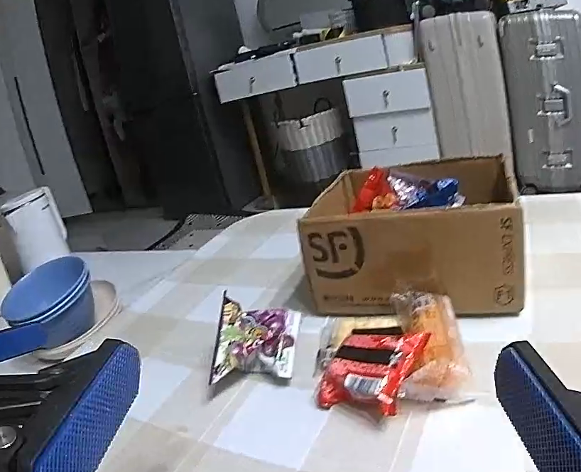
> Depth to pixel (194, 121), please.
About 2.31 meters.
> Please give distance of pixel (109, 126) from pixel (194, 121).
Looks like 0.86 meters.
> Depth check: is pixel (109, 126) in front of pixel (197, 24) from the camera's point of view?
no
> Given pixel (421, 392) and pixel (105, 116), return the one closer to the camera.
That would be pixel (421, 392).
